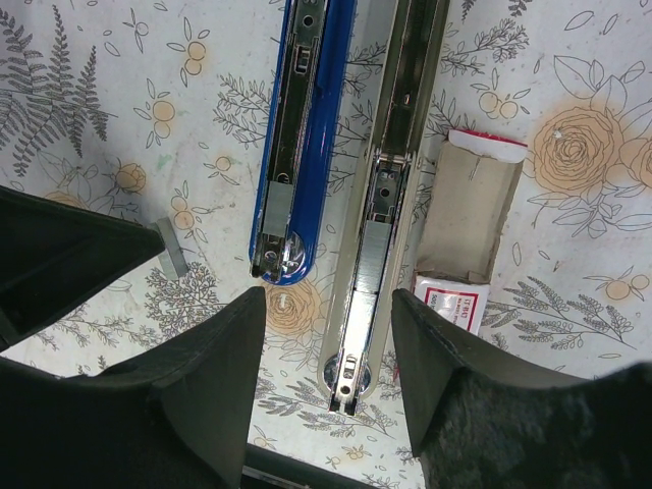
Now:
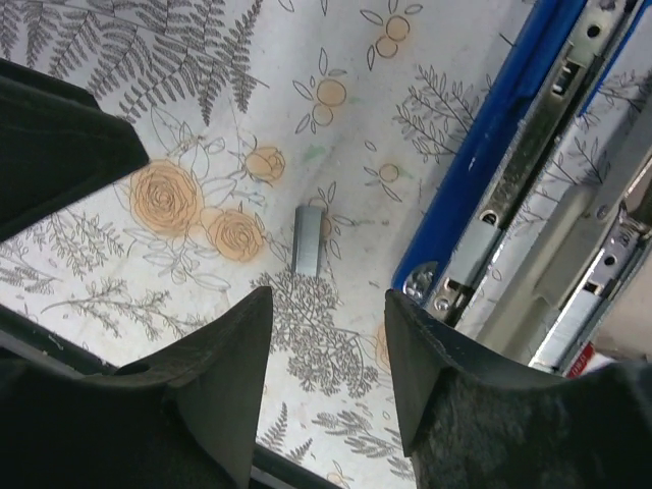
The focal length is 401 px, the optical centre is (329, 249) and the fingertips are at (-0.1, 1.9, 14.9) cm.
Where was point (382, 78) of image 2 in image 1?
[197, 91]
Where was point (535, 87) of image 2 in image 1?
[283, 70]
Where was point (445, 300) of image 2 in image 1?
[272, 253]
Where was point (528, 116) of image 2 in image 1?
[284, 93]
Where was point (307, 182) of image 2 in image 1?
[165, 186]
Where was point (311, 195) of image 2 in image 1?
[171, 195]
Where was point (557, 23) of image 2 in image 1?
[288, 20]
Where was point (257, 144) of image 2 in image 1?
[121, 163]
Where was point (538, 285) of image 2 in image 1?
[356, 229]
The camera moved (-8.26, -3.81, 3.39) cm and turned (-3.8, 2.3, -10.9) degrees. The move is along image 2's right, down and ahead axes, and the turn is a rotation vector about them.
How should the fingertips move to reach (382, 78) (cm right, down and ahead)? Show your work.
Match in image 1: (197, 91)
Lens distortion: small
With the camera's turn undone = (197, 91) rotated by (3.8, -2.3, 10.9) degrees = (211, 32)
Shift in x = 211 - 382 = -171 px
Pixels from centre = 211 - 329 = -118 px
Depth = (focal length · move right - pixels from centre · move ahead) / shift = (401 · (-8.26) - (-118) · 3.39) / (-171) = (-3312.26 - (-400.02)) / (-171) = -2912.24 / (-171) = 17.0 cm
Right of the camera = (x - centre x) · depth / focal length = (382 - 329) · 17.0 / 401 = 2.2 cm
Down from the camera = (y - centre y) · depth / focal length = (78 - 249) · 17.0 / 401 = -7.2 cm
Offset = (right, down, depth) - fingertips = (2.2, -7.2, 17.0) - (-0.1, 1.9, 14.9) = (2.3, -9.1, 2.1) cm
Would closing now pinch that exact spot? no
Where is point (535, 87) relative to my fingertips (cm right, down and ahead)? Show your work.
Match in image 1: (283, 70)
Lens distortion: small
With the camera's turn undone = (283, 70) rotated by (3.8, -2.3, 10.9) degrees = (304, 29)
Shift in x = 304 - 535 = -231 px
Pixels from centre = 304 - 329 = -25 px
Depth = (focal length · move right - pixels from centre · move ahead) / shift = (401 · (-8.26) - (-25) · 3.39) / (-231) = (-3312.26 - (-84.75)) / (-231) = -3227.51 / (-231) = 14.0 cm
Right of the camera = (x - centre x) · depth / focal length = (535 - 329) · 14.0 / 401 = 7.2 cm
Down from the camera = (y - centre y) · depth / focal length = (87 - 249) · 14.0 / 401 = -5.7 cm
Offset = (right, down, depth) - fingertips = (7.2, -5.7, 14.0) - (-0.1, 1.9, 14.9) = (7.3, -7.6, -0.9) cm
Would closing now pinch that exact spot? no
